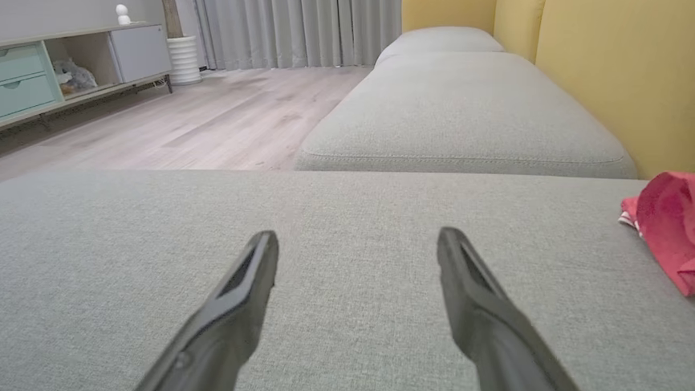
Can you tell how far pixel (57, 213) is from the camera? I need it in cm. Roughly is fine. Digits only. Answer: 41
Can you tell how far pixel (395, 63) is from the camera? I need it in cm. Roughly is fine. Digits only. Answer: 129
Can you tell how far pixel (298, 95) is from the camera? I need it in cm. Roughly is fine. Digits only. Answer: 263
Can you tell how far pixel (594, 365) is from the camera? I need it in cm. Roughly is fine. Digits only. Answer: 20
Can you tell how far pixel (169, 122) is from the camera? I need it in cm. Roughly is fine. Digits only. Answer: 221
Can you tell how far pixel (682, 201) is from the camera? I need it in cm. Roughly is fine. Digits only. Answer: 25
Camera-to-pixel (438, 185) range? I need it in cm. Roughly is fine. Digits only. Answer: 41
